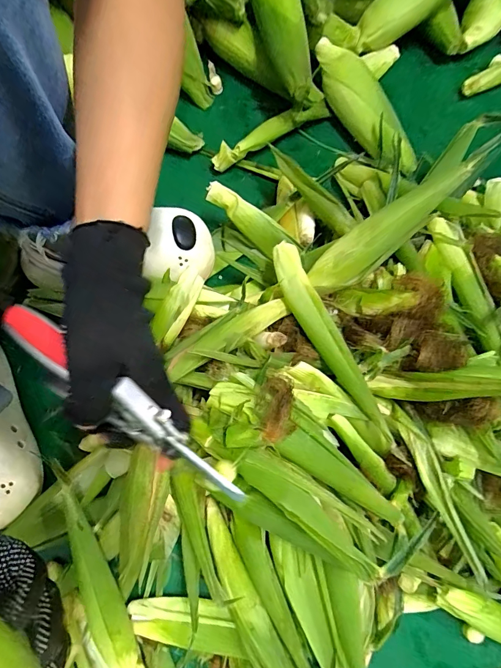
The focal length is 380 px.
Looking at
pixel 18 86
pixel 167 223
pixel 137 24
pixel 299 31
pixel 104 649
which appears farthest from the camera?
pixel 299 31

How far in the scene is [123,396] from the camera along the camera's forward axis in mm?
223

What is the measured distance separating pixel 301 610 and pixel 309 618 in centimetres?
1.0

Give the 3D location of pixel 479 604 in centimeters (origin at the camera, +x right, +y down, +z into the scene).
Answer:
(24.8, 30.0, 42.3)

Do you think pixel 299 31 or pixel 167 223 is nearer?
pixel 167 223

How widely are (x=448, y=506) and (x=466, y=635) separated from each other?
209 millimetres

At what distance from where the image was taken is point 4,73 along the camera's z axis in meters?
0.19

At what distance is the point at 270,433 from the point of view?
0.34 meters

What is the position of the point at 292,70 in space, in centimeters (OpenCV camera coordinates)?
(4.9, -34.3, 53.9)

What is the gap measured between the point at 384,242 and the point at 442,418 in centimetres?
19.7

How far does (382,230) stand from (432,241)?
3.07 inches

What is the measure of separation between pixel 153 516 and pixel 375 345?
0.29 meters

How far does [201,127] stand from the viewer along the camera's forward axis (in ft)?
1.99

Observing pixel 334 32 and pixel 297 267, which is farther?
pixel 334 32

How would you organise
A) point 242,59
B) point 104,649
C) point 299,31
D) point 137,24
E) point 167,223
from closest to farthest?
1. point 137,24
2. point 104,649
3. point 167,223
4. point 299,31
5. point 242,59

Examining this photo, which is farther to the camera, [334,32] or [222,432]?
[334,32]

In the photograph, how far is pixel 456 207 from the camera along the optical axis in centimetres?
48.0

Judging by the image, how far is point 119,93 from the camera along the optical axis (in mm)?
249

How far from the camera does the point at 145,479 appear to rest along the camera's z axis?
0.35 m

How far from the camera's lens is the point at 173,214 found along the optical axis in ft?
1.58

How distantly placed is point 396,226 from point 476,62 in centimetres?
47.7

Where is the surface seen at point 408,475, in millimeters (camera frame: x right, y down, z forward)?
(153, 144, 386)

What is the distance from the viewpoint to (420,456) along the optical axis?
1.260ft
